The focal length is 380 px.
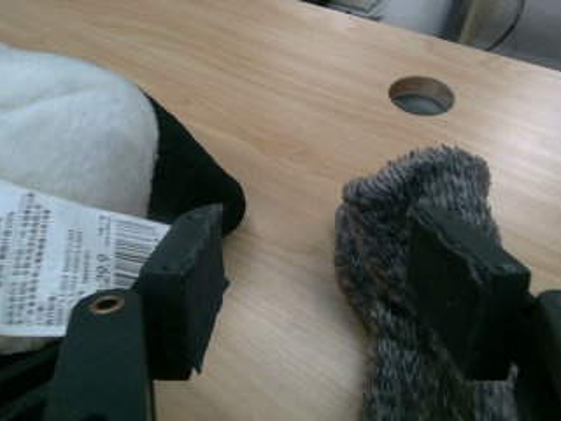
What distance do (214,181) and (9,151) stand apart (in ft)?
0.290

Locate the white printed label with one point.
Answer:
[27, 255]

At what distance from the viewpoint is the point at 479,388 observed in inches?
4.19

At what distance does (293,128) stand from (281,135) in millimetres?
11

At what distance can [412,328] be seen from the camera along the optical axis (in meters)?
0.152

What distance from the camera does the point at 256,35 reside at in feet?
1.163

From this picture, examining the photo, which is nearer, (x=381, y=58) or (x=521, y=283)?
(x=521, y=283)

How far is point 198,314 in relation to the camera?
0.258ft

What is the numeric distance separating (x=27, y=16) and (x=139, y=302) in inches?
18.31

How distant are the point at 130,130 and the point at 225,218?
82 millimetres

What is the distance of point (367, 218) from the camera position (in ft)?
0.486

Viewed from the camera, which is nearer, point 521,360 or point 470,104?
point 521,360

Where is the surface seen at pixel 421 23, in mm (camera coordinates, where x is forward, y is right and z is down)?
(1586, 593, -785)

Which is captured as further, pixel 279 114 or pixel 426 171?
pixel 279 114

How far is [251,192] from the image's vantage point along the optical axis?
0.243 metres

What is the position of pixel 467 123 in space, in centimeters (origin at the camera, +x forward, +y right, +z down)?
(27.1, 13.4, -6.2)

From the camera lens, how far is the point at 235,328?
191 mm

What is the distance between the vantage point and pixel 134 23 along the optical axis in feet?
1.247
